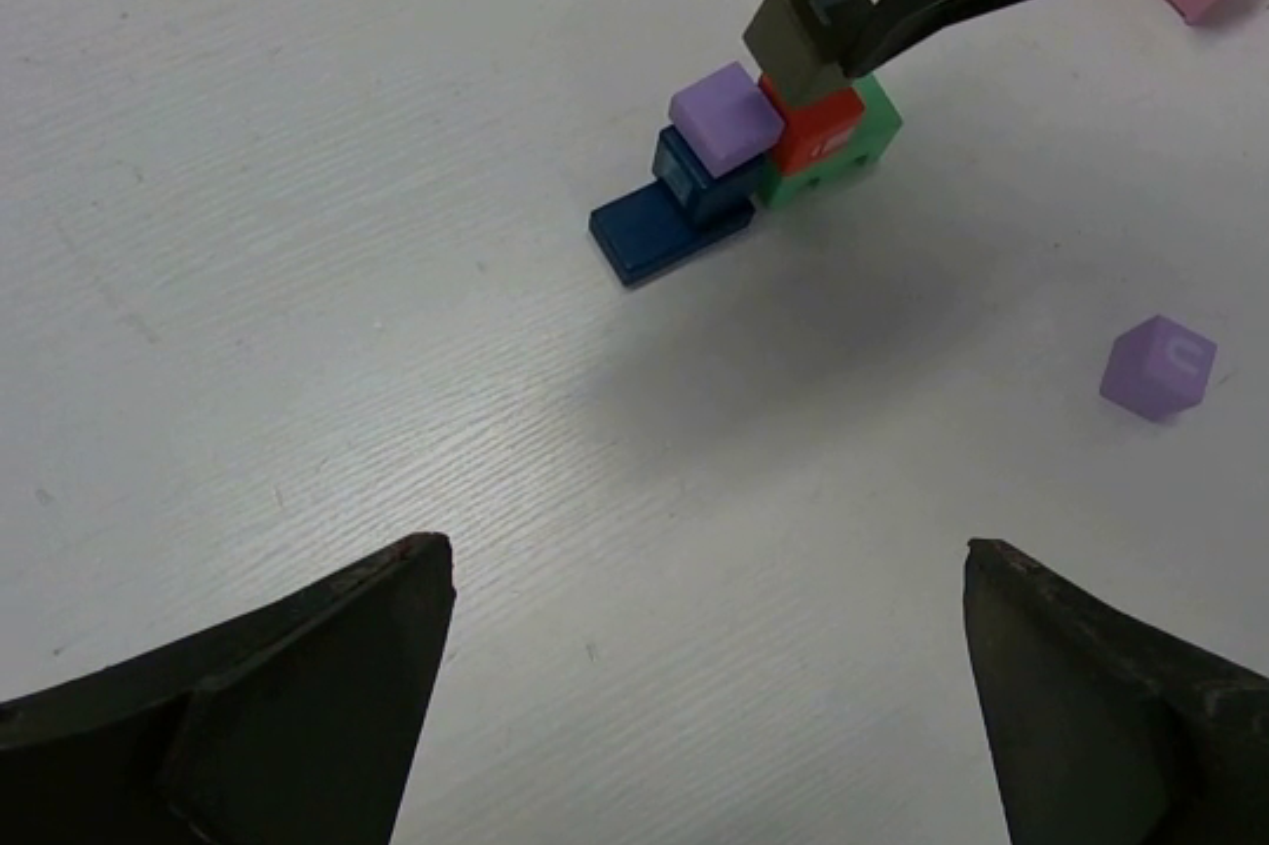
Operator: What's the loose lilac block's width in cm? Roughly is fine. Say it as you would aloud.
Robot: four centimetres
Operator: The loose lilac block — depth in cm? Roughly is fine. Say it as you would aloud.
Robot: thirty-seven centimetres
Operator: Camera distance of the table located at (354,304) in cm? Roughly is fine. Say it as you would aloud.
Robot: thirty-four centimetres
